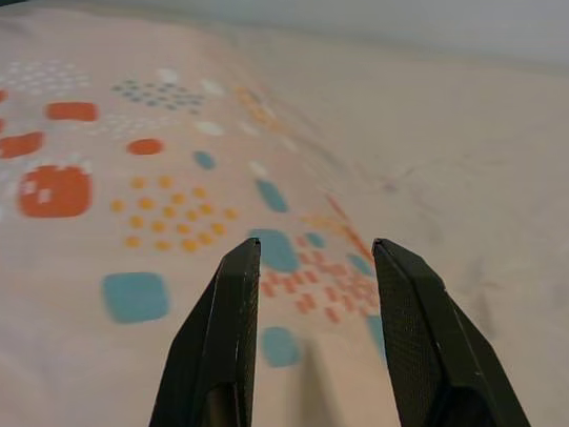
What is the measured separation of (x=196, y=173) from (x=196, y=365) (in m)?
0.173

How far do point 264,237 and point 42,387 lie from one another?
0.367ft

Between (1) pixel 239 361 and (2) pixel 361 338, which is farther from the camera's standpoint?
(2) pixel 361 338

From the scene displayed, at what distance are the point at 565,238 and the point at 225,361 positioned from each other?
452 millimetres

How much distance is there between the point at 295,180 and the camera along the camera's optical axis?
279 millimetres

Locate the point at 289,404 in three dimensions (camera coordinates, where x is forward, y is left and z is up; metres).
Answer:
(0.153, -0.002, -0.068)

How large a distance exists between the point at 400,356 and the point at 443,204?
0.392 m

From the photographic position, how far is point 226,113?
308mm

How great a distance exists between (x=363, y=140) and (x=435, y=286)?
482 mm

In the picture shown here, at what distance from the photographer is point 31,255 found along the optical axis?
17.5cm

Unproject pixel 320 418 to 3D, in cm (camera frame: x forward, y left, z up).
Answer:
(15.4, -1.3, -7.3)

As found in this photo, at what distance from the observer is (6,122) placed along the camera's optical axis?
0.246m

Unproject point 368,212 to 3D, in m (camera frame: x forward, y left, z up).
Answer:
(0.438, -0.086, 0.000)

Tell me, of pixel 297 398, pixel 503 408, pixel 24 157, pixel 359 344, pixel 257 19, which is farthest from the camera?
pixel 257 19

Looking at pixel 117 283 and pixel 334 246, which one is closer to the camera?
pixel 117 283

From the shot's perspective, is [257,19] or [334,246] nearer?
[334,246]

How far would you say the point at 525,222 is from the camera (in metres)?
0.438

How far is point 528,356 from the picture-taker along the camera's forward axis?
1.029 feet

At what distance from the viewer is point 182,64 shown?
350 millimetres

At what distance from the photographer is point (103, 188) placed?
0.208 metres

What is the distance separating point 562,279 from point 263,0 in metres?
0.725

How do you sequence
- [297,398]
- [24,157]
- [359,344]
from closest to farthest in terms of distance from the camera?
1. [297,398]
2. [359,344]
3. [24,157]

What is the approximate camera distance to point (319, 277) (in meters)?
0.208
